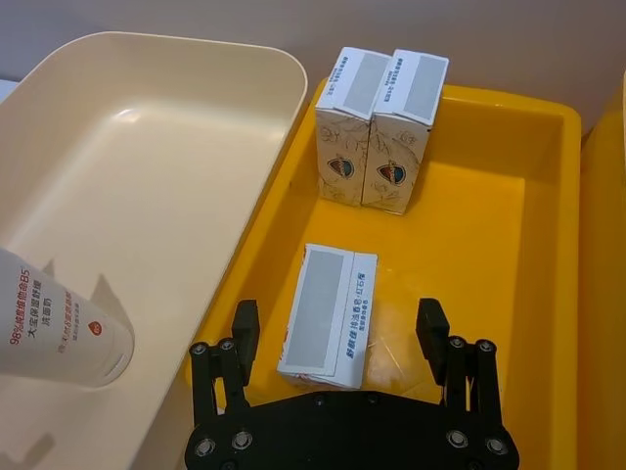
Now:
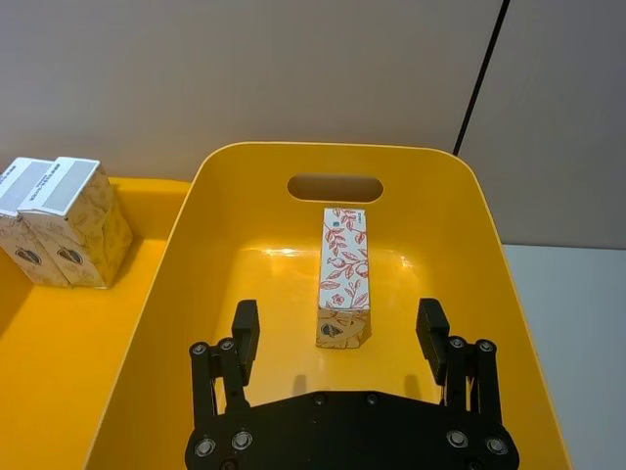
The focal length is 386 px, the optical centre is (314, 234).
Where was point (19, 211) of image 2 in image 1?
[374, 114]
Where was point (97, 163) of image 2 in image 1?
[447, 61]
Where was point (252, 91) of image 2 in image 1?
out of view
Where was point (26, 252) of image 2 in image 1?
[344, 162]
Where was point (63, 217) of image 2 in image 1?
[427, 127]
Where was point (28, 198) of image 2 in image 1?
[382, 98]
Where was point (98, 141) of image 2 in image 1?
[435, 33]
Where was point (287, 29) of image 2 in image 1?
out of view
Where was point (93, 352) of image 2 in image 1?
[397, 286]
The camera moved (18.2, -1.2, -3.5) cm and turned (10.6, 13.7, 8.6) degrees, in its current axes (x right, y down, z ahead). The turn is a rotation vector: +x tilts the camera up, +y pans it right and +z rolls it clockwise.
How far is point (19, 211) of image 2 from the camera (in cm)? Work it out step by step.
Same point in image 1: (374, 114)
Lens distortion: small
Corrected for the turn = (374, 114) rotated by (-10.6, -13.7, -8.6) degrees = (268, 189)
Shift in x = 268 − 19 = 249 px
Pixels from centre = 268 − 314 = -46 px
Depth = (focal length × move right − pixels from centre × move ahead) / shift = (386 × 18.2 − (-46) × (-3.5)) / 249 = (7025.2 − 161) / 249 = 6864.2 / 249 = 27.6 cm
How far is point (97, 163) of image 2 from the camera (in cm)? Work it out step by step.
Same point in image 1: (447, 61)
Lens distortion: small
Corrected for the turn = (447, 61) rotated by (-10.6, -13.7, -8.6) degrees = (326, 137)
Shift in x = 326 − 97 = 229 px
Pixels from centre = 326 − 314 = 12 px
Depth = (focal length × move right − pixels from centre × move ahead) / shift = (386 × 18.2 − 12 × (-3.5)) / 229 = (7025.2 − (-42)) / 229 = 7067.2 / 229 = 30.9 cm
